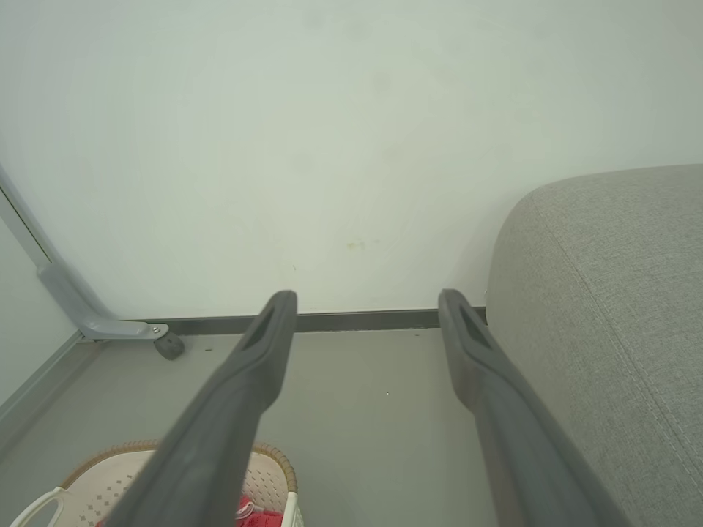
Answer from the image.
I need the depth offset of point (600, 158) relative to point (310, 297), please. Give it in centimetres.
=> -23.7
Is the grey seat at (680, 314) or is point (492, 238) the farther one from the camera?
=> point (492, 238)
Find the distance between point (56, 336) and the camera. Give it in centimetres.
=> 74.5
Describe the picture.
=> Two grey gripper fingers reach out over a grey floor towards a white wall, with a grey upholstered piece of furniture on the right, a light-coloured basket holding something red at the lower left, and a metal leg with a caster on the left.
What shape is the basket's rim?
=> The visible part of the basket's rim is curved.
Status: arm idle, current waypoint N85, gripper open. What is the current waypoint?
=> The current waypoint is N85.
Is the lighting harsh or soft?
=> The lighting is soft and fairly even, without strong shadows.
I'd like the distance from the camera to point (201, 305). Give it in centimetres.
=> 77.6
